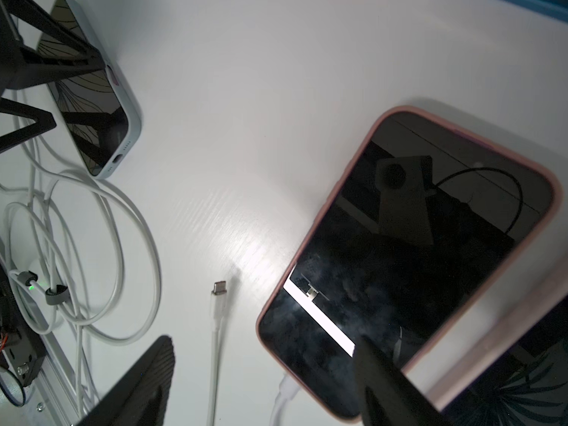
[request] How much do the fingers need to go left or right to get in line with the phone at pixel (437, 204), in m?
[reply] Right: 0.077 metres.
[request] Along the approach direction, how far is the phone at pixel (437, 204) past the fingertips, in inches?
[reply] ~1.5 inches.
